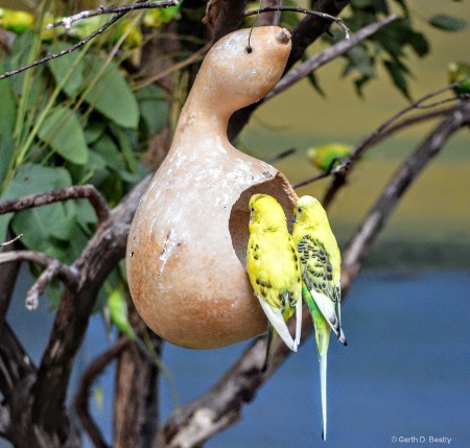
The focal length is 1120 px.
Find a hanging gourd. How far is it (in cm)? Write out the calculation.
Location: (208, 205)
Edge pixels: (180, 343), (245, 29)
Apparent span = √((245 - 180)² + (343 - 29)²) = 321 px
Real span ≈ 35.7 cm
Depth = focal length · real span / apparent span = 1120 · 35.7 / 321 = 124.6 cm
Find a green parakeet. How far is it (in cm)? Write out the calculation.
Location: (320, 280)
Edge pixels: (309, 196), (324, 439)
Apparent span = √((324 - 309)² + (439 - 196)²) = 243 px
Real span ≈ 25.7 cm
Depth = focal length · real span / apparent span = 1120 · 25.7 / 243 = 118.5 cm
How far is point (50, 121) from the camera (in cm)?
179.5
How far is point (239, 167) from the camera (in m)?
1.266
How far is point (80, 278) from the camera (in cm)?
172.1
